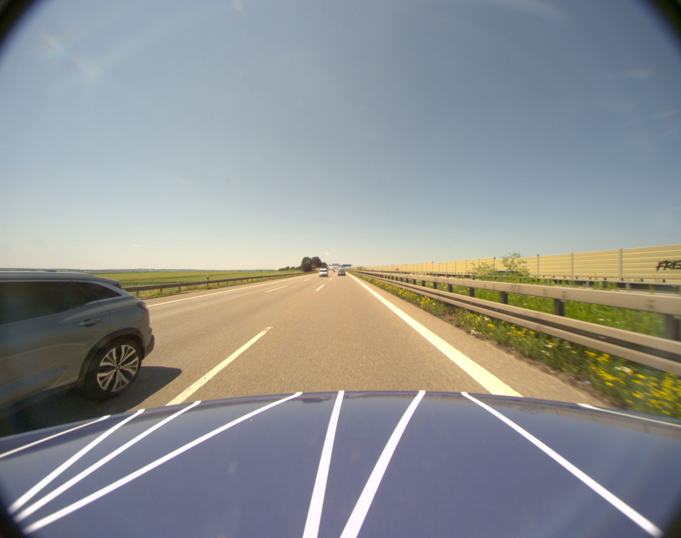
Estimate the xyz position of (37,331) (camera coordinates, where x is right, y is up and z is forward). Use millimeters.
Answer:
(-3077, -605, 2418)

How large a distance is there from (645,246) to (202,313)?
36.1 meters

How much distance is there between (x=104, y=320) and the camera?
10.0ft

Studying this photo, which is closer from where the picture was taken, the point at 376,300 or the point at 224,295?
the point at 376,300

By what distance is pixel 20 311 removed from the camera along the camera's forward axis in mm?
2302

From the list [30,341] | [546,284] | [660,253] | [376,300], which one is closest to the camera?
[30,341]

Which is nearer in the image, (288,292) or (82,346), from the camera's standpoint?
(82,346)

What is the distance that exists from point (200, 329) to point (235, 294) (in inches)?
429

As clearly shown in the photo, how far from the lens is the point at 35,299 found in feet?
8.11

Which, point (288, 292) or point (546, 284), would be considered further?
point (288, 292)

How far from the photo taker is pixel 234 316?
9141 millimetres

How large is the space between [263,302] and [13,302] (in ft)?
35.4

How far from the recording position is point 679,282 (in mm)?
19830

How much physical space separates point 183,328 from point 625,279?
121 feet

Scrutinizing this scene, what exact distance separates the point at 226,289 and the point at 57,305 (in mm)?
21803

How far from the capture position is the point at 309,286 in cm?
2303

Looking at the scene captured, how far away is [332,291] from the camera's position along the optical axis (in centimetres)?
1732

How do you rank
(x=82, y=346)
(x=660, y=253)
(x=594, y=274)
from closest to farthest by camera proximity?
1. (x=82, y=346)
2. (x=660, y=253)
3. (x=594, y=274)

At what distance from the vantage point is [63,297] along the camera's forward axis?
2.75 m

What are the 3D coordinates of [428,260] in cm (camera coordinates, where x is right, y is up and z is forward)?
(2819, 362, 7734)

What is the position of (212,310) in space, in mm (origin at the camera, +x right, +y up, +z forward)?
(-5748, -1719, 10649)

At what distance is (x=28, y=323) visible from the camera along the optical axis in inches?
91.8

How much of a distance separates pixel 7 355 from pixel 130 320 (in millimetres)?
1254
